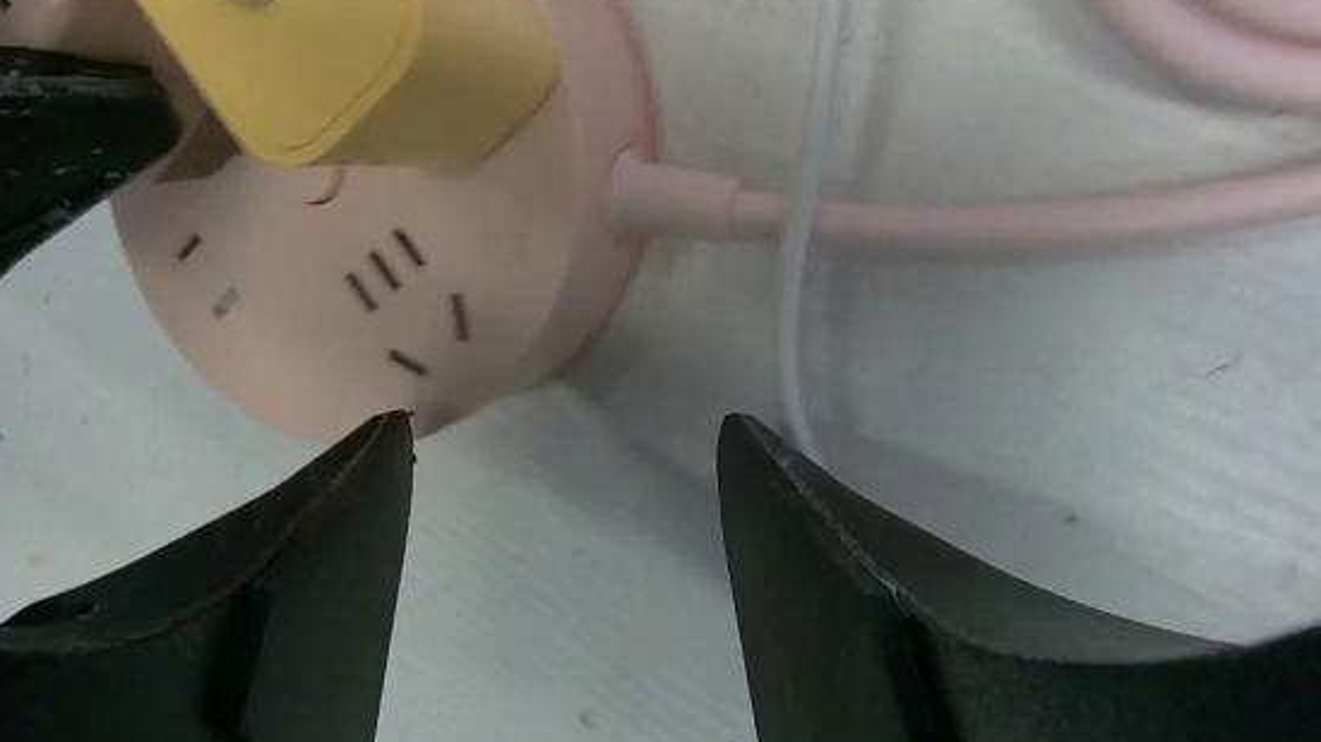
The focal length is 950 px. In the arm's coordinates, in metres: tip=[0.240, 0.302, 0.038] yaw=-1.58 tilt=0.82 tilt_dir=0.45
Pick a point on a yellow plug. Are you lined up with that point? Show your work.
Yellow plug: at (399, 46)
Spot straight below the gripper: (629, 400)
Error right in the image ~ 0.007 m (measured in the arm's xy plane; from this camera angle, the point appears left of the landing spot)
Error up in the image ~ 0.054 m
Image right, in the arm's axes = (cos(yaw), sin(yaw)) = (cos(-1.58), sin(-1.58)) = (-0.009, -1.000)
Image up, in the arm's axes = (-sin(yaw), cos(yaw)) = (1.000, -0.009)
Move = error right * image right + error up * image up = 0.007 * (-0.009, -1.000) + 0.054 * (1.000, -0.009) = (0.054, -0.007) m
New position = tip + move = (0.240, 0.302) + (0.054, -0.007) = (0.294, 0.295) m
Length of the move = sqrt(0.054**2 + (-0.007)**2) = 0.054 m
Lined up (within 0.02 m)? 0.054 >= 0.02, so no
